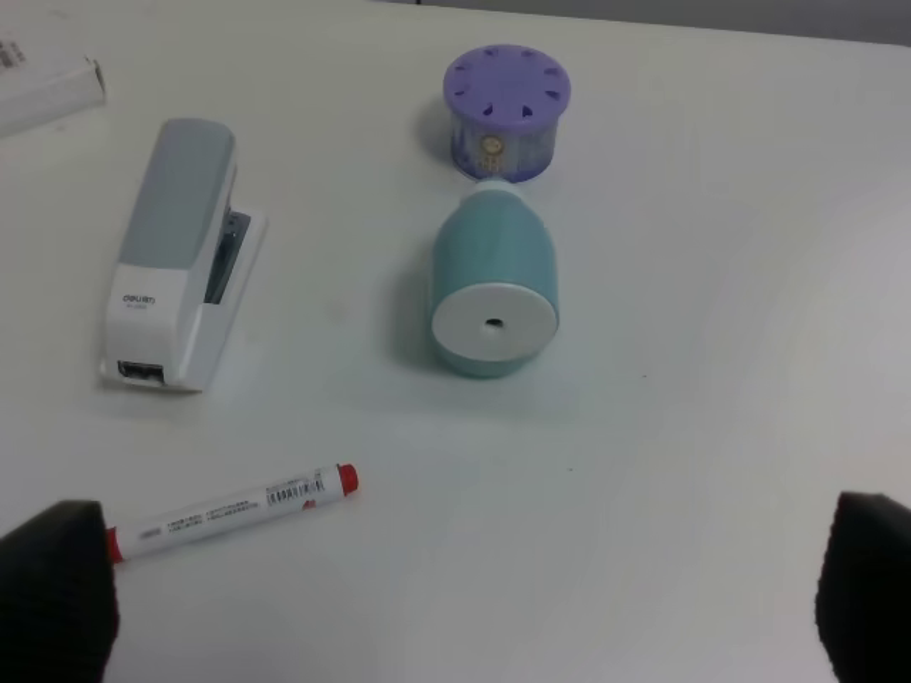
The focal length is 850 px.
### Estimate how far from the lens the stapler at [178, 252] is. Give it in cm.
41.9

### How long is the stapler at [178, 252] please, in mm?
141

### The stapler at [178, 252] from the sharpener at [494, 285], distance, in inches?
6.2

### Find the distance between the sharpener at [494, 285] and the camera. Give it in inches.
15.0

